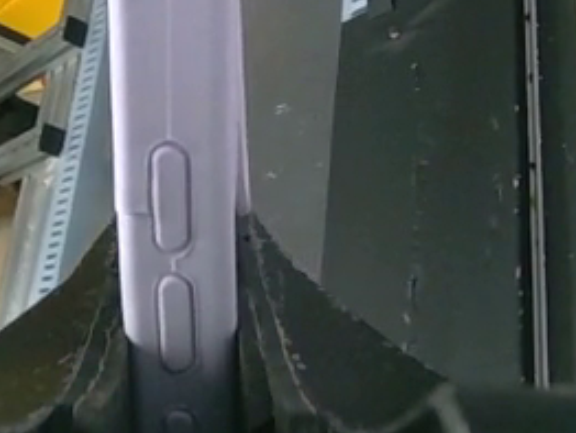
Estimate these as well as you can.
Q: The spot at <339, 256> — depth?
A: 49.2 centimeters, roughly.
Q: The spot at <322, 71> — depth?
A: 55.0 centimeters, roughly.
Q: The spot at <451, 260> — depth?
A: 43.7 centimeters, roughly.
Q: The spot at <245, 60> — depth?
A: 61.9 centimeters, roughly.
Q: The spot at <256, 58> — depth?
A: 60.8 centimeters, roughly.
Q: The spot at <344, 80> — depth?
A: 53.1 centimeters, roughly.
